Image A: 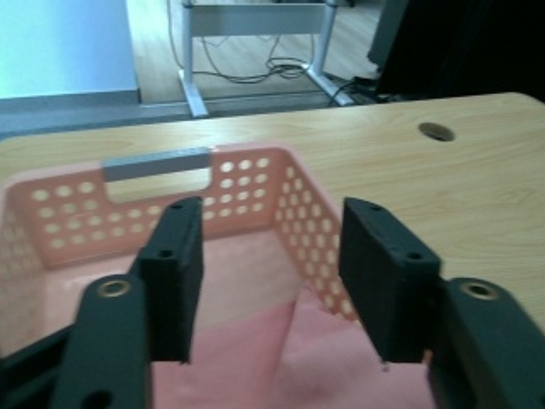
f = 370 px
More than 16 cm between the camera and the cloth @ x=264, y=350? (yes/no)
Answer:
yes
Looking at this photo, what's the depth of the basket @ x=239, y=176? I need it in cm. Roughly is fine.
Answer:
29
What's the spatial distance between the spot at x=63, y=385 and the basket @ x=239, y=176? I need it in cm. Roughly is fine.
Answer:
25
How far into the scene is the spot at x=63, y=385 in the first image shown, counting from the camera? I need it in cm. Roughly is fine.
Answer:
5
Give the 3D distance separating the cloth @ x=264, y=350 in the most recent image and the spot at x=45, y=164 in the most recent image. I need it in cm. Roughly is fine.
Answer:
29
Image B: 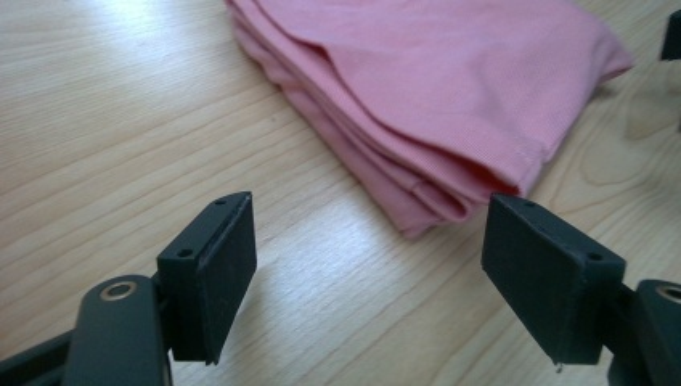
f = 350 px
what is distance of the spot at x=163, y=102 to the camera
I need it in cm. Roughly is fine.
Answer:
16
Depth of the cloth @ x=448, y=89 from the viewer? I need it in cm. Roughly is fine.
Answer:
13
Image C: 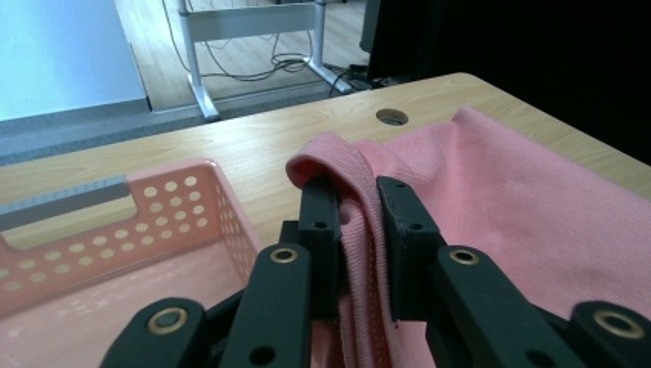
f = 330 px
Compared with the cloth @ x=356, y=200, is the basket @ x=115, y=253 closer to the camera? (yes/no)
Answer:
no
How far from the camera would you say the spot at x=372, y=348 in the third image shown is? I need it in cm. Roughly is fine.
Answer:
8
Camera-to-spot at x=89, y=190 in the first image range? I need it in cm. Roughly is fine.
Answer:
24
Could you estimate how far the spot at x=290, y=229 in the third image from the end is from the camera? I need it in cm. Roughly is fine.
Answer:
30
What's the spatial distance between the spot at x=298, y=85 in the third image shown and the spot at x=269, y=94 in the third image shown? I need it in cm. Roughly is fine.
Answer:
19
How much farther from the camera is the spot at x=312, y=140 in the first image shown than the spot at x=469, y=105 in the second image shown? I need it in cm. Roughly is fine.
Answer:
33
